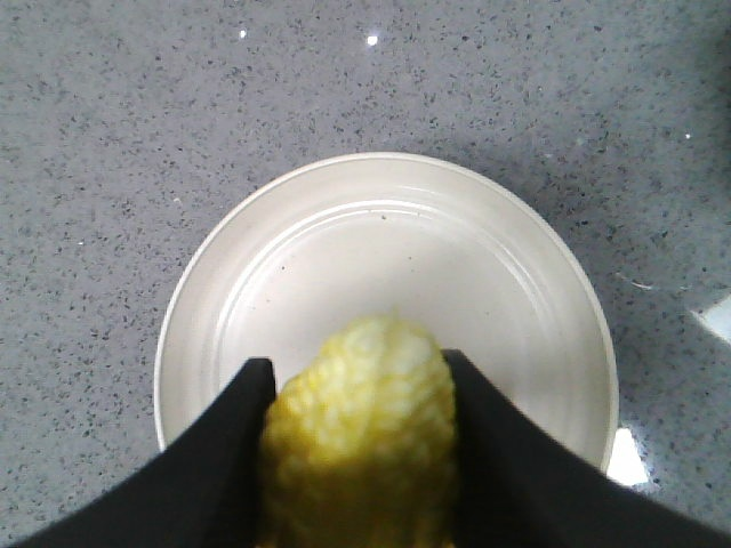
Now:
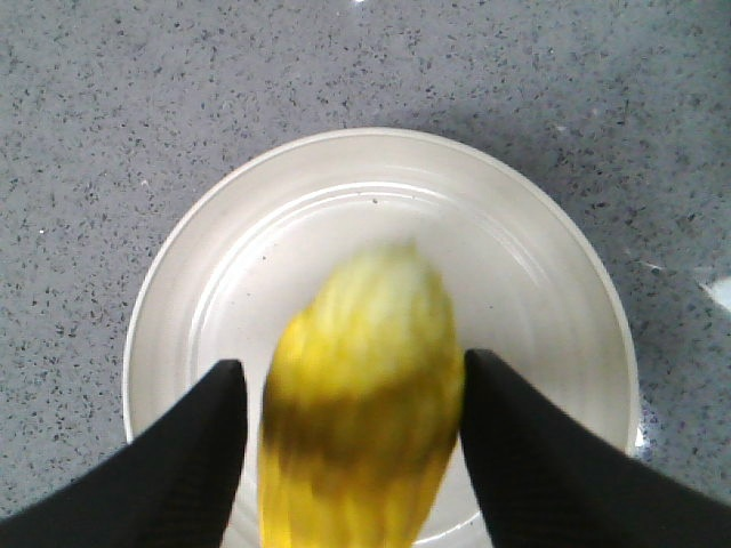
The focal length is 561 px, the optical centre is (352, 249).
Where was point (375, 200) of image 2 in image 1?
[383, 216]
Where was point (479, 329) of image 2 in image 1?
[476, 332]
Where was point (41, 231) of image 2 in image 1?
[81, 242]
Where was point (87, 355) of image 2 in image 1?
[118, 356]
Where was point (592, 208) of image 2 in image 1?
[576, 225]
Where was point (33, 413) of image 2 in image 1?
[66, 411]
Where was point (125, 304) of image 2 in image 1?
[155, 309]
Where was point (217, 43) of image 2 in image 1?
[245, 79]
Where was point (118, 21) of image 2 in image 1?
[158, 58]
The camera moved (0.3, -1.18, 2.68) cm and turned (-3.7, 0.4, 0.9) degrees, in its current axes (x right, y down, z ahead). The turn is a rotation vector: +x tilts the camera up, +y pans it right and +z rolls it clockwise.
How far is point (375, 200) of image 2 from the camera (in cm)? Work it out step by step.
Match in image 1: (383, 216)
Lens distortion: small
Without the rotation = (383, 216) rotated by (3.7, -0.4, -0.9) degrees = (378, 179)
Shift in y = 179 - 200 = -21 px
Pixels from centre = 179 - 249 = -70 px
Depth = (focal length * move down - pixels from centre * move ahead) / shift = (561 * (-1.18) - (-70) * 2.68) / (-21) = (-661.98 - (-187.6)) / (-21) = -474.38 / (-21) = 22.6 cm
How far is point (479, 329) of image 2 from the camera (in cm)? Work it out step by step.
Match in image 1: (476, 332)
Lens distortion: small
Without the rotation = (476, 332) rotated by (3.7, -0.4, -0.9) degrees = (472, 293)
Shift in y = 293 - 329 = -36 px
Pixels from centre = 293 - 249 = 44 px
Depth = (focal length * move down - pixels from centre * move ahead) / shift = (561 * (-1.18) - 44 * 2.68) / (-36) = (-661.98 - 117.92) / (-36) = -779.9 / (-36) = 21.7 cm
